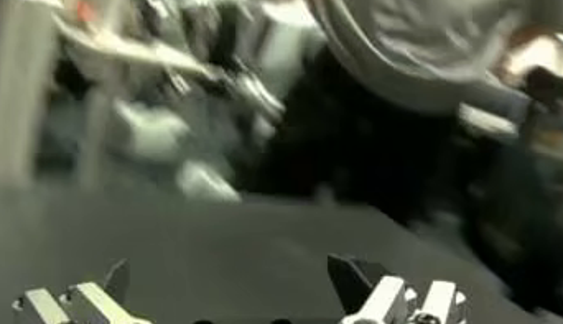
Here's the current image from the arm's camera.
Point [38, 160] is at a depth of 2406 mm.
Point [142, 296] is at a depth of 393 mm.
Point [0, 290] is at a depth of 335 mm.
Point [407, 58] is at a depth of 1148 mm.
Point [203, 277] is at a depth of 450 mm.
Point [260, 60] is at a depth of 1983 mm.
